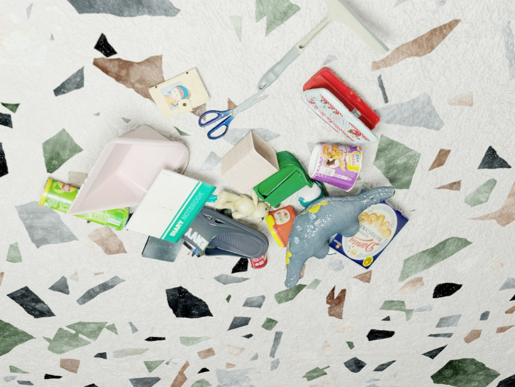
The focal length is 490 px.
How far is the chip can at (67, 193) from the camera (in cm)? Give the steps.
Edge pixels: (43, 190), (127, 221)
Physical size parallel to the image plane ≈ 22.5 cm
Size in pixels = √((127 - 43)² + (221 - 190)²) = 90 px
Distance = focal length · physical size / size in pixels = 490 · 22.5 / 90 = 122.5 cm
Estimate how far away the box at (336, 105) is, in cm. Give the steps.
Edge pixels: (309, 79), (377, 141)
Physical size parallel to the image plane ≈ 20.4 cm
Size in pixels = √((377 - 309)² + (141 - 79)²) = 92 px
Distance = focal length · physical size / size in pixels = 490 · 20.4 / 92 = 108.7 cm
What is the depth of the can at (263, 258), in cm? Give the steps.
Edge pixels: (255, 224), (257, 268)
Physical size parallel to the image plane ≈ 12.2 cm
Size in pixels = √((257 - 255)² + (268 - 224)²) = 44 px
Distance = focal length · physical size / size in pixels = 490 · 12.2 / 44 = 135.9 cm
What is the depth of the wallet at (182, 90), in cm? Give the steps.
Edge pixels: (156, 105), (204, 84)
Physical size parallel to the image plane ≈ 11.5 cm
Size in pixels = √((204 - 156)² + (105 - 84)²) = 52 px
Distance = focal length · physical size / size in pixels = 490 · 11.5 / 52 = 108.4 cm
